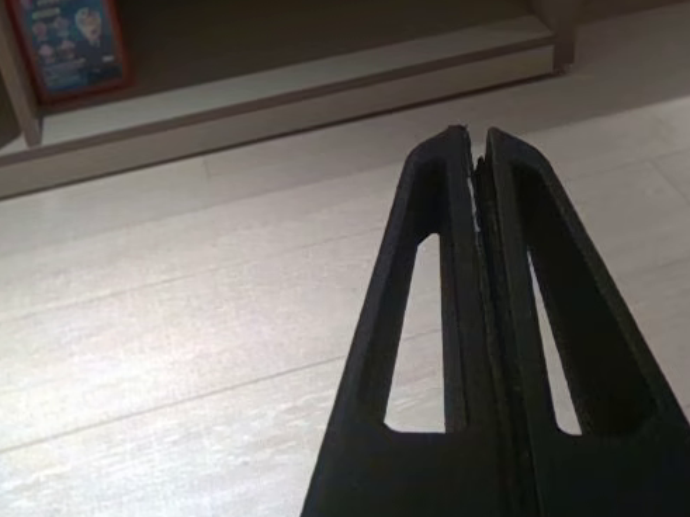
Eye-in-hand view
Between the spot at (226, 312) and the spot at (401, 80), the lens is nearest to the spot at (226, 312).
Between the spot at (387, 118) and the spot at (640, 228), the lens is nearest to the spot at (640, 228).
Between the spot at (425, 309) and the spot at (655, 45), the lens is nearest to the spot at (425, 309).
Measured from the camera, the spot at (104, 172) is 4.3 feet away.
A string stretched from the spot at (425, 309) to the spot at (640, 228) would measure 1.1 feet.
